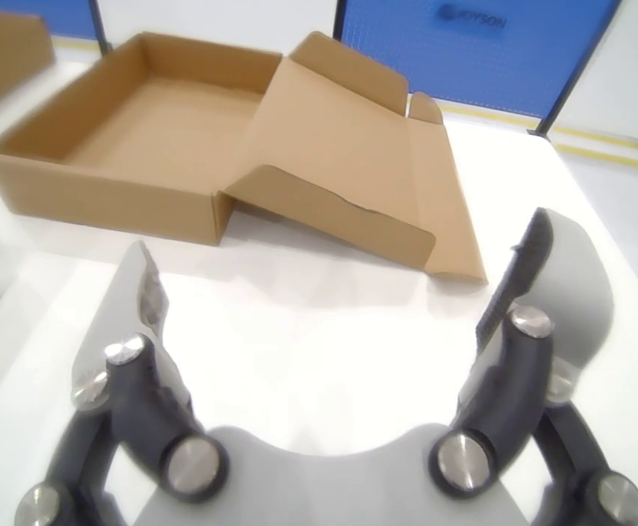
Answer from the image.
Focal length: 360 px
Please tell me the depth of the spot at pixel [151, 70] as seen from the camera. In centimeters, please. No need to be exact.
52 cm

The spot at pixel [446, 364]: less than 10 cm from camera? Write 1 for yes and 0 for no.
0

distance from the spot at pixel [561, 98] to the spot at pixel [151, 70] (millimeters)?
2646 mm

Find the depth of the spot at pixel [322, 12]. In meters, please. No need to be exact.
1.94 m

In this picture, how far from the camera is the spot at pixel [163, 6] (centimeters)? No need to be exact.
202 cm

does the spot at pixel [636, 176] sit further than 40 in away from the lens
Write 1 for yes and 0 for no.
1

